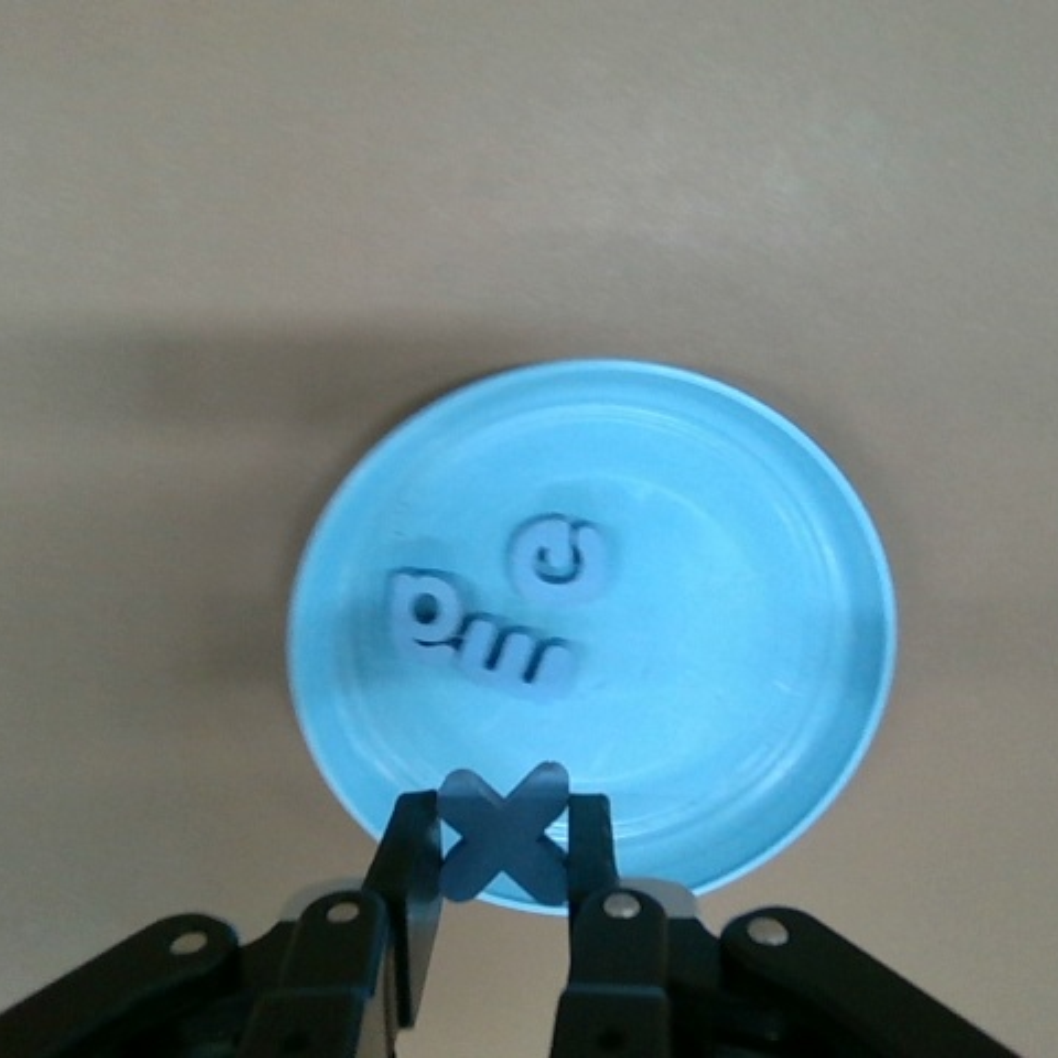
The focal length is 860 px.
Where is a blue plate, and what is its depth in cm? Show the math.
Location: (600, 567)
Opposite edges: (303, 562), (891, 666)
Span in the image = √((891 − 303)² + (666 − 562)²) = 597 px
Actual span ≈ 19.4 cm
Depth = focal length × actual span ÷ span in the image = 860 × 19.4 ÷ 597 = 27.9 cm
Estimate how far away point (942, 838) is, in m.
0.333
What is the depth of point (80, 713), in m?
0.301
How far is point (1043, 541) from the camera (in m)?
0.299
